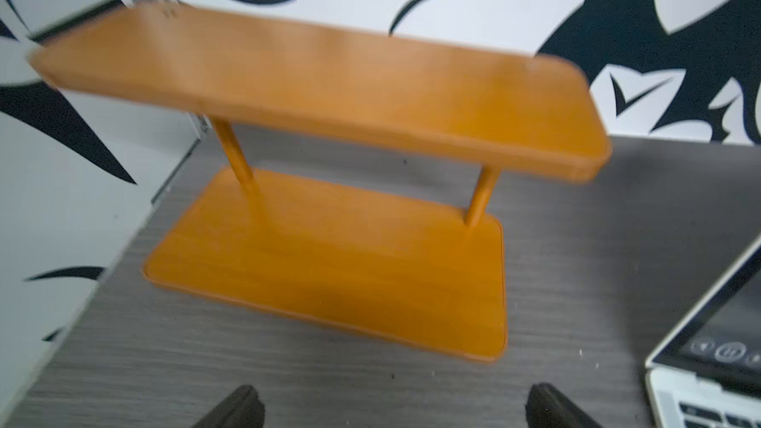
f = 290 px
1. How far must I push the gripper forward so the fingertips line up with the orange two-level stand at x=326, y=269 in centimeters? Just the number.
13.5
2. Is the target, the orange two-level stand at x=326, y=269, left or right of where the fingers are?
left
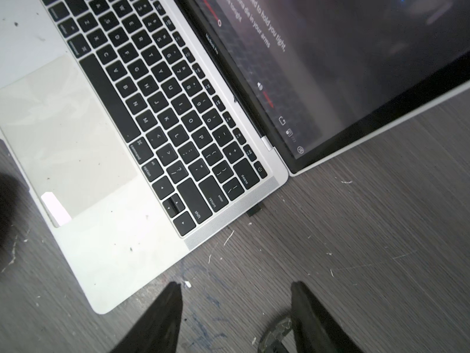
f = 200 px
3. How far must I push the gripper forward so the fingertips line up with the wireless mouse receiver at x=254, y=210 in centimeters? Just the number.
10.0
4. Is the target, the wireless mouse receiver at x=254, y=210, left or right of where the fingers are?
right
